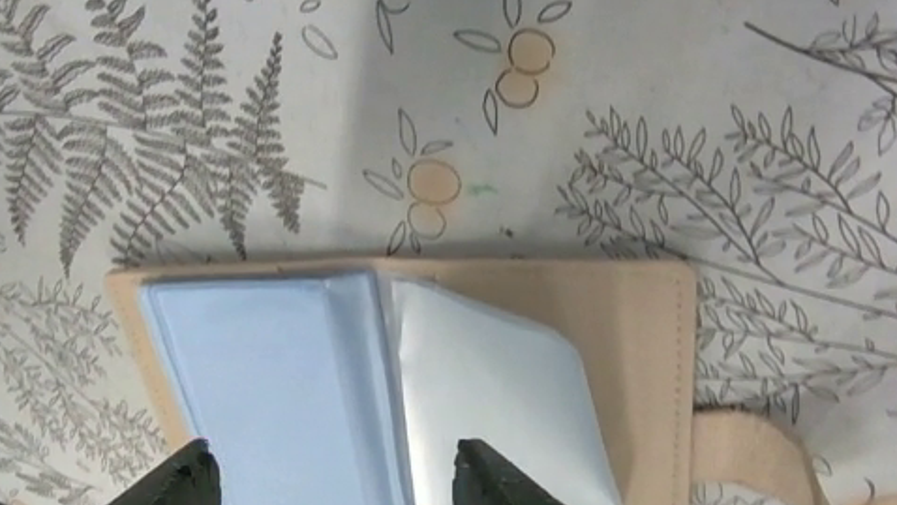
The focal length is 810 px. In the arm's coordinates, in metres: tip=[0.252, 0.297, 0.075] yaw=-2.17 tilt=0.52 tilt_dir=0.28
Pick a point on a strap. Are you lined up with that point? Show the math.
Strap: pixel (749, 453)
Where the gripper would land: (445, 299)
Offset right in the picture ≈ 0.076 m
Offset up in the picture ≈ -0.028 m
Picture right, in the arm's axes = (cos(yaw), sin(yaw)) = (cos(-2.17), sin(-2.17)) = (-0.564, -0.826)
Picture up, in the arm's axes = (-sin(yaw), cos(yaw)) = (0.826, -0.564)
Move = offset right * picture right + offset up * picture up = 0.076 * (-0.564, -0.826) + (-0.028) * (0.826, -0.564) = (-0.066, -0.047) m
New position = tip + move = (0.252, 0.297) + (-0.066, -0.047) = (0.186, 0.250) m
Distance to move = sqrt((-0.066)^2 + (-0.047)^2) = 0.081 m
Lined up (within 0.02 m)? 0.081 >= 0.02, so no
